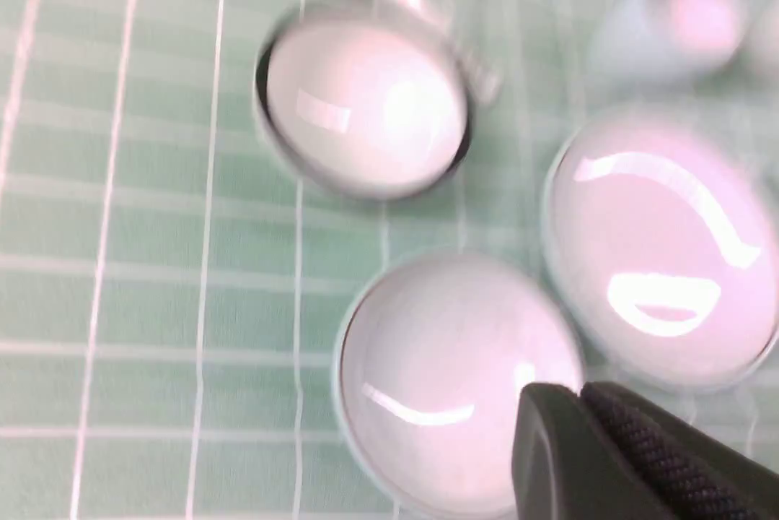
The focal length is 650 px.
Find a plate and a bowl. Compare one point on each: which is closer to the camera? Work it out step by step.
Plate: at (663, 246), depth: about 38.1 cm
Bowl: at (454, 376), depth: about 33.3 cm
Compare the depths: 33.3 < 38.1
Answer: bowl
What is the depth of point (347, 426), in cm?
30.7
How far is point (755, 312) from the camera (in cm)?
38.8
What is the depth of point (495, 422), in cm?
33.6
